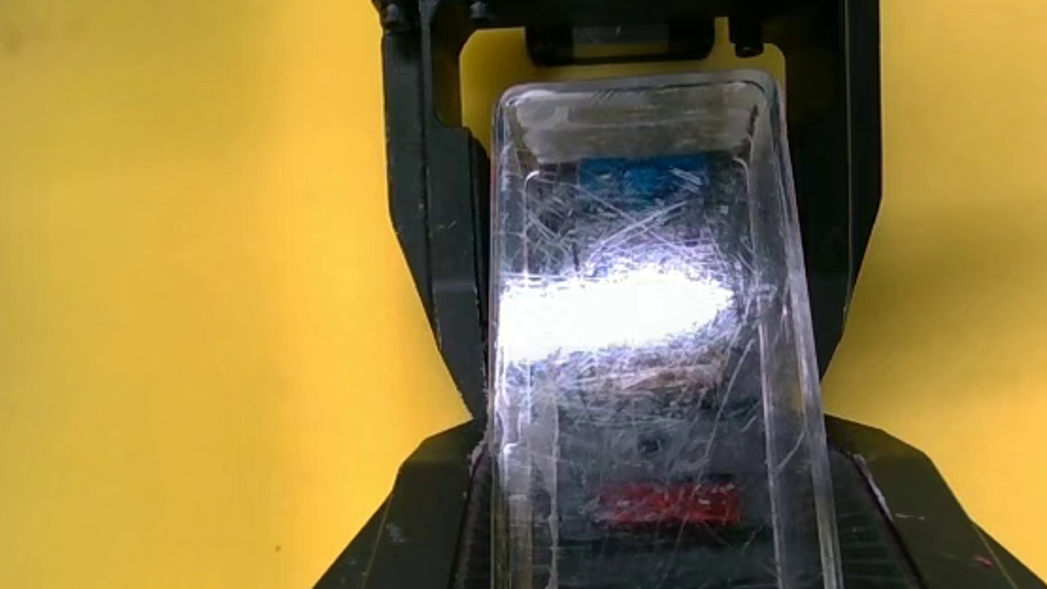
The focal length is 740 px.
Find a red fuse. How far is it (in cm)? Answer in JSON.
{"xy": [629, 503], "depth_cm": 9.0}
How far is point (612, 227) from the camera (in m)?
0.100
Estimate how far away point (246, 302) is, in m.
0.138
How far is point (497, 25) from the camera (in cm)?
12.4
